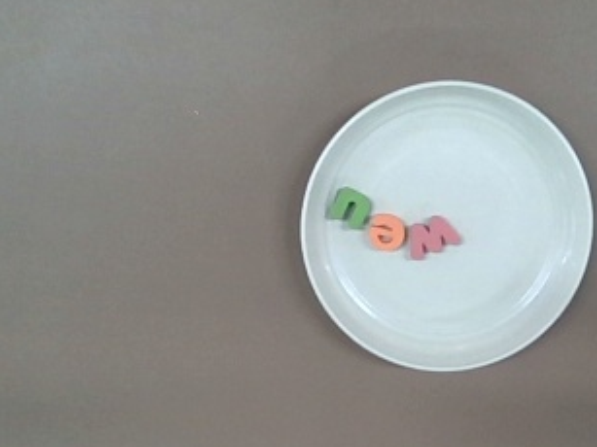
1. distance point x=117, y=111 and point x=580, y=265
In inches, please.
13.2 in
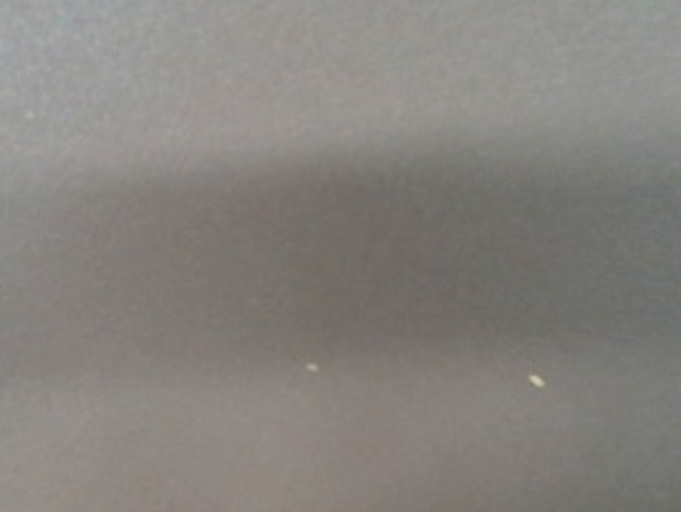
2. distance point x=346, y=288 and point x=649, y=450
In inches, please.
2.1 in
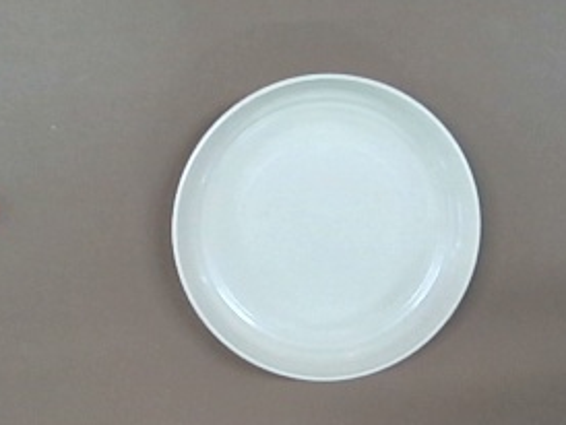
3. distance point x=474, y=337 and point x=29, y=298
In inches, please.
12.1 in
